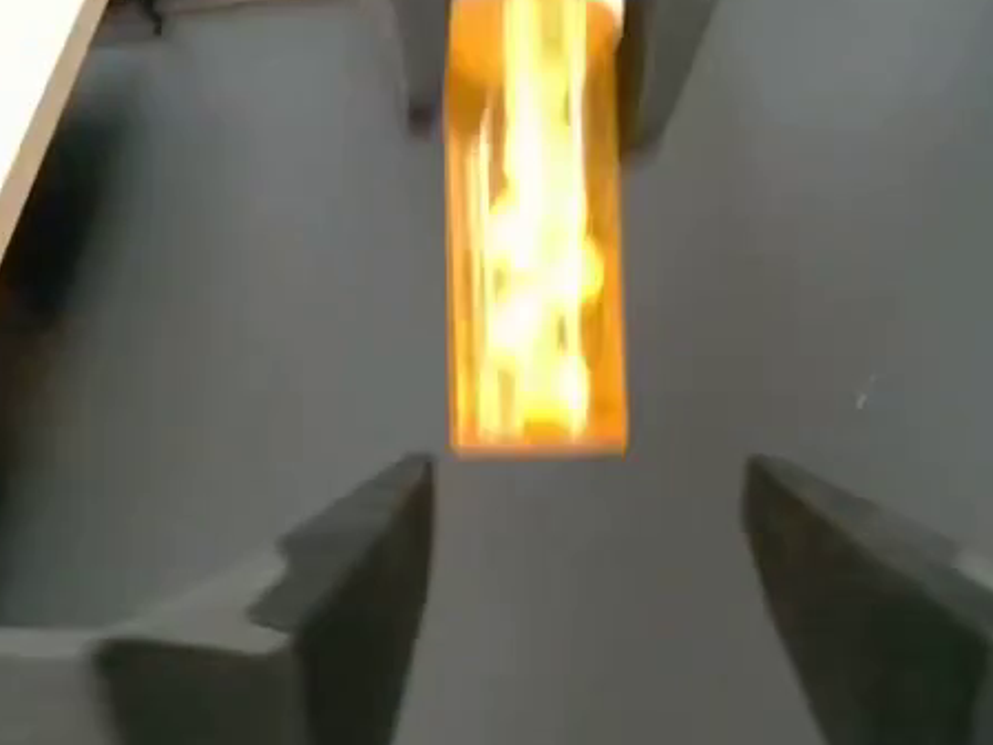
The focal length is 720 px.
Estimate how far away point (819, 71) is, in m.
0.307
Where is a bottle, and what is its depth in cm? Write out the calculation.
Position in the image: (538, 14)
Opposite edges: (448, 210), (619, 209)
Apparent size = √((619 - 448)² + (210 - 209)²) = 171 px
Actual size ≈ 2.1 cm
Distance = focal length · actual size / apparent size = 720 · 2.1 / 171 = 8.8 cm
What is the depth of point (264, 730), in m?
0.053
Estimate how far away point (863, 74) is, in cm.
30.3
